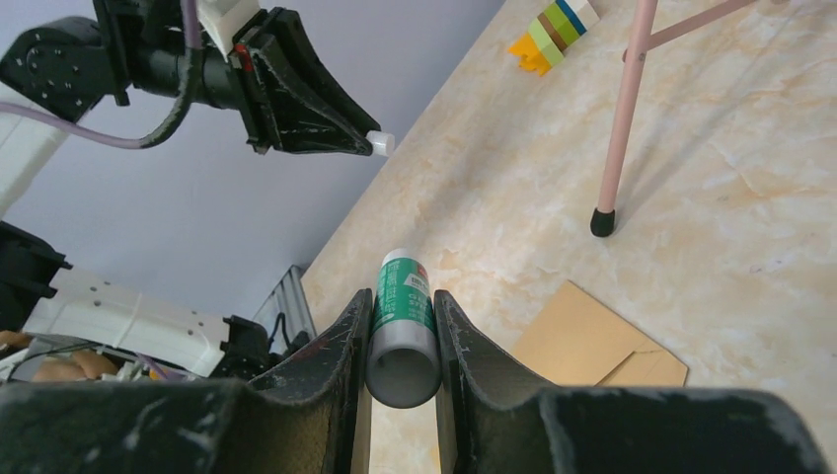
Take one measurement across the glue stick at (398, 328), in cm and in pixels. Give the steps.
Real size ≈ 1.5 cm
Edges: (371, 328), (435, 328)
Size in pixels = 435 − 371 = 64 px
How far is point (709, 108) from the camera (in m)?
0.377
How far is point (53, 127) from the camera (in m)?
0.348
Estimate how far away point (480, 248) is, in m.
0.508
